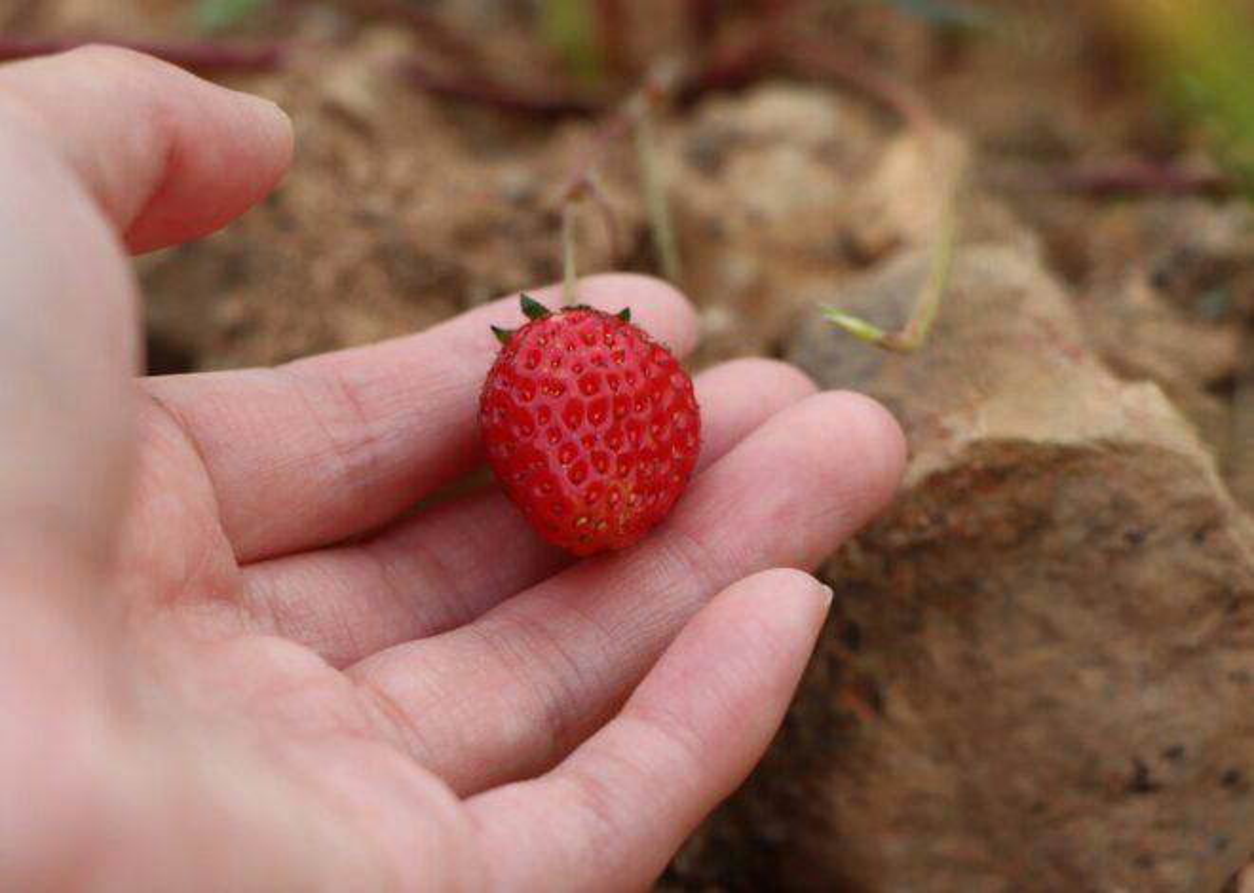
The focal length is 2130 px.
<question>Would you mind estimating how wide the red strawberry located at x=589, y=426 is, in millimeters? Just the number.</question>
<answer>20</answer>
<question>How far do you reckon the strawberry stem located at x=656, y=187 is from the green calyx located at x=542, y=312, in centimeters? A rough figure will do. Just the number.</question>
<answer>6</answer>
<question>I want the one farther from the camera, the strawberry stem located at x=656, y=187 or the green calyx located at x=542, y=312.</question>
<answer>strawberry stem</answer>
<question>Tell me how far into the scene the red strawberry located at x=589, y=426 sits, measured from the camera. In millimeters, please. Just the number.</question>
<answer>203</answer>
